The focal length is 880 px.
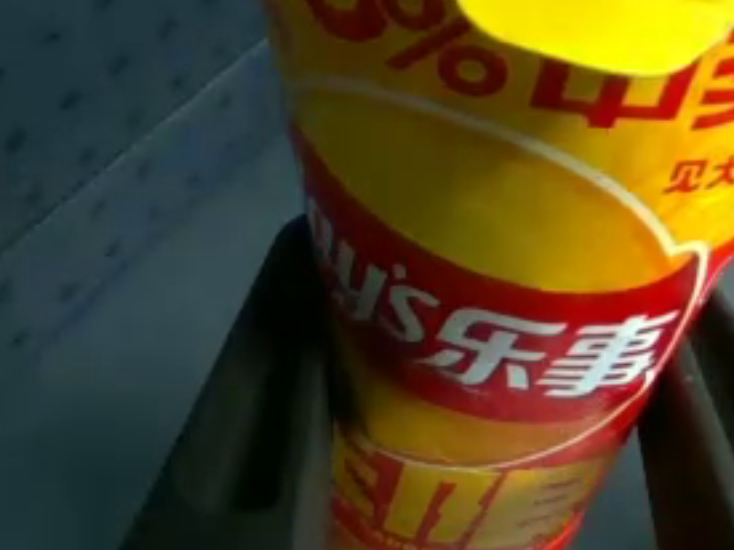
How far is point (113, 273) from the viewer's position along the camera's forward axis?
36.9 cm

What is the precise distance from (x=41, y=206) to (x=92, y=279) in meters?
0.04

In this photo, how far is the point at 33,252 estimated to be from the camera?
1.085ft

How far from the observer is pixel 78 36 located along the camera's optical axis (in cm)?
32.0

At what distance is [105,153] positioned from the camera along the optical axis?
347 mm

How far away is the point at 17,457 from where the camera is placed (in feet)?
1.03

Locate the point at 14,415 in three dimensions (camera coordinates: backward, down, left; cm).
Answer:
(-32.7, 5.2, 13.0)

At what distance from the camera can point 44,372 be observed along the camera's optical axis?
1.116 ft

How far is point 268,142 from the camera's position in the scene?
430 millimetres

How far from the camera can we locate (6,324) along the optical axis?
0.33 metres

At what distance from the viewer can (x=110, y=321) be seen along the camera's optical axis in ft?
1.17

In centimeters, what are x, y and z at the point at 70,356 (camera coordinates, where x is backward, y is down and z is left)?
(-34.5, 3.2, 11.5)

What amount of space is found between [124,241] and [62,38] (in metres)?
0.09

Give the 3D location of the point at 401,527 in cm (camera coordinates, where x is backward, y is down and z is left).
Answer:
(-11.4, 3.3, -0.5)

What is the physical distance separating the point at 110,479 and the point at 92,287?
0.09m
